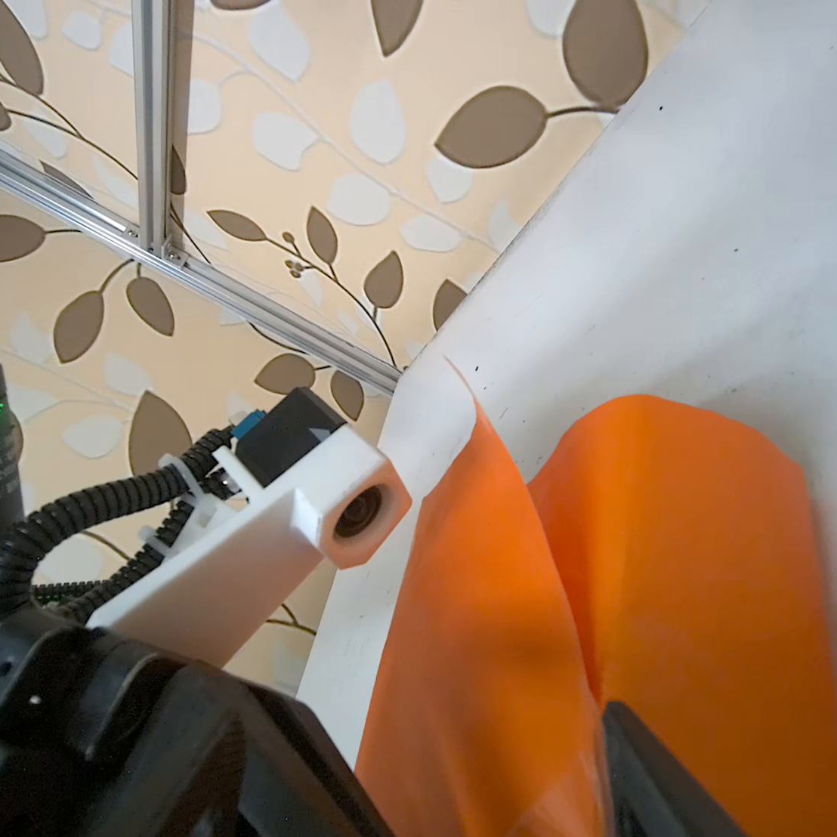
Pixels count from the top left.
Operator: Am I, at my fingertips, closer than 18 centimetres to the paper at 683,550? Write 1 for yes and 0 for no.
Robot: 1
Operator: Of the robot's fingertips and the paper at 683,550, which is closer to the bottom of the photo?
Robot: the robot's fingertips
